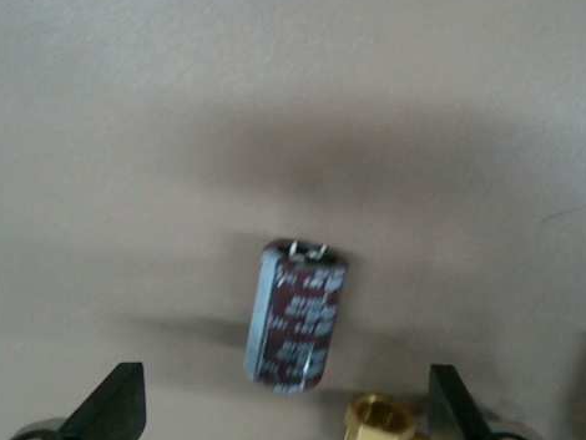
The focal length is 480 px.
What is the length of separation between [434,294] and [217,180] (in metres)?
0.09

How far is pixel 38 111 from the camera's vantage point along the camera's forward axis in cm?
17.5

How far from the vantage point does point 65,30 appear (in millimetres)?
168

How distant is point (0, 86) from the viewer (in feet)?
0.57

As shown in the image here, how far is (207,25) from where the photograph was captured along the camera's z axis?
0.545 ft

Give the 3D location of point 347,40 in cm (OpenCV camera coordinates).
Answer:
(1.9, -6.2, 16.6)

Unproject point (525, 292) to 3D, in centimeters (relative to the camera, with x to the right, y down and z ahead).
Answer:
(9.2, 2.9, 18.6)

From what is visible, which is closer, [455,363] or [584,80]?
[584,80]

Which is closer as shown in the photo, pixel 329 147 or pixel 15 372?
pixel 329 147

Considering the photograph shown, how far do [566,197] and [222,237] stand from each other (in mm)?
131

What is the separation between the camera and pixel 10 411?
8.10 inches

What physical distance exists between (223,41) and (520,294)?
14.7cm

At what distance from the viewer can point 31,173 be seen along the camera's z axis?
0.18m

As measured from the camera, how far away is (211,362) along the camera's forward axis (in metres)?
0.20

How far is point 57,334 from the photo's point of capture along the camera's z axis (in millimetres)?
196

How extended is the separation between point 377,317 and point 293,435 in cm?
6.3

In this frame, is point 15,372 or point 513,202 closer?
point 513,202

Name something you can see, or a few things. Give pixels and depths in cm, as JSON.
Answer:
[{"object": "electrolytic capacitor", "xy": [297, 314], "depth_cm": 16.1}]
